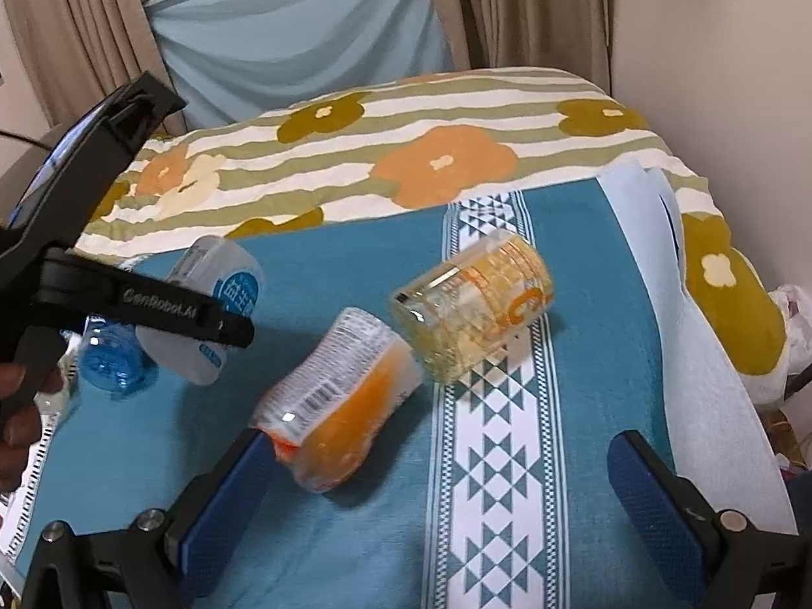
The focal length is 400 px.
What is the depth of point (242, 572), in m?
0.18
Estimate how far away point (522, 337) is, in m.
0.25
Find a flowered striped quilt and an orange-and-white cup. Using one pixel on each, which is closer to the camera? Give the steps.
Flowered striped quilt: pixel (405, 144), depth ≈ 81.0 cm
Orange-and-white cup: pixel (339, 418), depth ≈ 17.8 cm
Compare the depths: 17.8 < 81.0
Answer: orange-and-white cup
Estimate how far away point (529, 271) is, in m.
0.21
